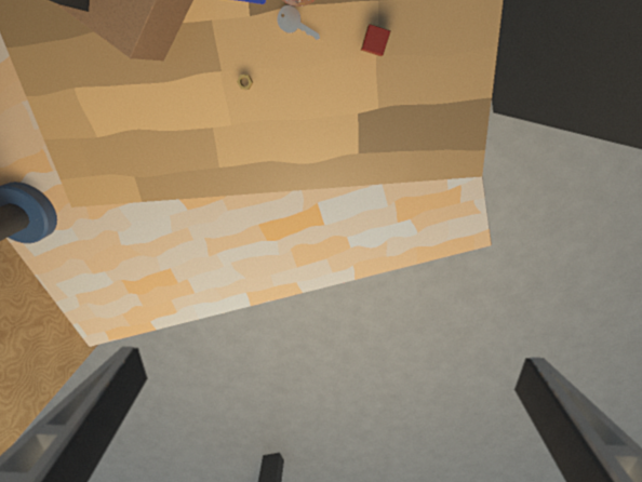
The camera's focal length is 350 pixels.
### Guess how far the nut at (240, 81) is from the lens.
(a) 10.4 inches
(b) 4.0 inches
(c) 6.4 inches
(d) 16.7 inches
d

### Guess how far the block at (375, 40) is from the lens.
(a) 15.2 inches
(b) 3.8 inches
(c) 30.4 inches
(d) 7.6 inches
a

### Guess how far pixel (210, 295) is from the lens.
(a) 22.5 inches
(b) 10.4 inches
a

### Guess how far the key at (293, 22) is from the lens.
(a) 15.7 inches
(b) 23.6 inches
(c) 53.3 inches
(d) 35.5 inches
a

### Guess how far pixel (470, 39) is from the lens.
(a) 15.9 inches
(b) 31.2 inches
a

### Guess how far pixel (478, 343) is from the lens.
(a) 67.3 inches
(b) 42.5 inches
a

